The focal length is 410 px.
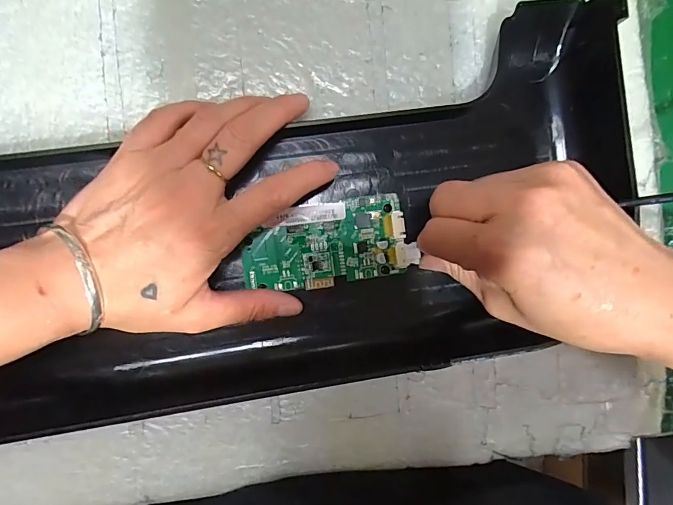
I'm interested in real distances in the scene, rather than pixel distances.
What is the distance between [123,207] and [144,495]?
16.6cm

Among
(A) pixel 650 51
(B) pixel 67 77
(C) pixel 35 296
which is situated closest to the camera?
(C) pixel 35 296

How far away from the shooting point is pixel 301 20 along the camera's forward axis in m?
0.243

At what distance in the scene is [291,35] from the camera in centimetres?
24.3

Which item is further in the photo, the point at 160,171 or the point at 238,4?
the point at 238,4

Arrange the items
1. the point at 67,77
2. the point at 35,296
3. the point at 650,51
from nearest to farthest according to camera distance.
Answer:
the point at 35,296
the point at 67,77
the point at 650,51

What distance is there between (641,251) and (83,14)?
0.307 metres

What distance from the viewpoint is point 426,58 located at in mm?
251

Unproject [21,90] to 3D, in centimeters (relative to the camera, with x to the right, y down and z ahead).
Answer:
(-17.7, -9.1, 22.6)

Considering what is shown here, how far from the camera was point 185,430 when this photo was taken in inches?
9.38

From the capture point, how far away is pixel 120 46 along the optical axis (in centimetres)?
23.1

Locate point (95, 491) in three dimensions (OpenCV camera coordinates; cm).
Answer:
(-14.0, 13.8, 23.7)

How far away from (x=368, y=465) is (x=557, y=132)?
234 millimetres

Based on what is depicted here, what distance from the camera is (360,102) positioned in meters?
0.248

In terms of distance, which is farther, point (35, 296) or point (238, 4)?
point (238, 4)

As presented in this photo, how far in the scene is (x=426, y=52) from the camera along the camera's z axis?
0.824 feet

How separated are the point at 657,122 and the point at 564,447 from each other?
221 millimetres

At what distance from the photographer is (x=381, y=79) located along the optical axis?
0.249m

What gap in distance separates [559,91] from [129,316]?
274 mm

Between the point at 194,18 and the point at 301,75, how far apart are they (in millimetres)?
69

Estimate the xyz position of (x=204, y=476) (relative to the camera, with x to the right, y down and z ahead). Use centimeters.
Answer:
(-7.7, 13.0, 23.9)

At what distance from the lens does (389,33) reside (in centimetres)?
24.8

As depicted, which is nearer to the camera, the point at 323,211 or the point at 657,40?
the point at 323,211
